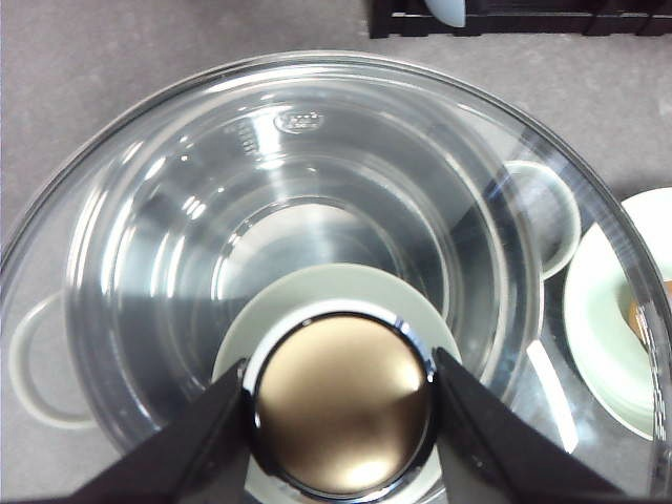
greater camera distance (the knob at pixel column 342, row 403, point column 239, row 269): point column 239, row 269
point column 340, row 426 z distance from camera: 3.8 in
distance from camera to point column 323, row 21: 16.1 in
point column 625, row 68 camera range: 16.8 in
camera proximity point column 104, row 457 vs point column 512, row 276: point column 512, row 276
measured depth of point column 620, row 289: 15.7 in
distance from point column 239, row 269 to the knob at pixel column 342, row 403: 9.3 in
